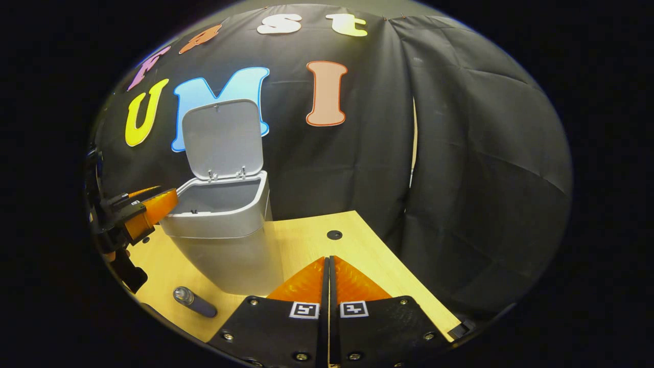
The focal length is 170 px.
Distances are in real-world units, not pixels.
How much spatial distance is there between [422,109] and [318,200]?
1.924 ft

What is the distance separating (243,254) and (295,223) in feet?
1.413

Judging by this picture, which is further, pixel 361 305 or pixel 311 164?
pixel 311 164

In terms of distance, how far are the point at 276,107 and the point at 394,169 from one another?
1.723 ft

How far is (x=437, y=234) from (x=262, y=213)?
24.34 inches

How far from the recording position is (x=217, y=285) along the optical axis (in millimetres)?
255

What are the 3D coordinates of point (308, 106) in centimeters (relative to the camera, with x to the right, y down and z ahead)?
(-6.7, -32.1, 49.0)

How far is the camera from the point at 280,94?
438mm

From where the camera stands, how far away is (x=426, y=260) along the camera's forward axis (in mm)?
557

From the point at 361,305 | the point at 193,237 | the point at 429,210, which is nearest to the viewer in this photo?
the point at 361,305

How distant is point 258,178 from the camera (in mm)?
342

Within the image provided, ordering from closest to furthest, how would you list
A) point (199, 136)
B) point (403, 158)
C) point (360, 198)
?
point (199, 136), point (403, 158), point (360, 198)

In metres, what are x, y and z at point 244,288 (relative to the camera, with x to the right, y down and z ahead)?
(-0.192, 0.257, 0.270)

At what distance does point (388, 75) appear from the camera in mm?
480

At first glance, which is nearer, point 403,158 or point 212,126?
point 212,126

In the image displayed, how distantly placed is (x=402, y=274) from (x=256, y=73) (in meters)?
0.819

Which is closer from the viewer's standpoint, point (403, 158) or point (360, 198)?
point (403, 158)

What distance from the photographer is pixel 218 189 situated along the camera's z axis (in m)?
0.339

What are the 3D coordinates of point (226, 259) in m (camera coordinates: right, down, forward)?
(-0.172, 0.136, 0.213)

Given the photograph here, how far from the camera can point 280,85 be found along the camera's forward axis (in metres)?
0.422

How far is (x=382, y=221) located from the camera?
0.757 m

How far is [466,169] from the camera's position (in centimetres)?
38.8

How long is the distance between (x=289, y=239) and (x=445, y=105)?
77.5 cm
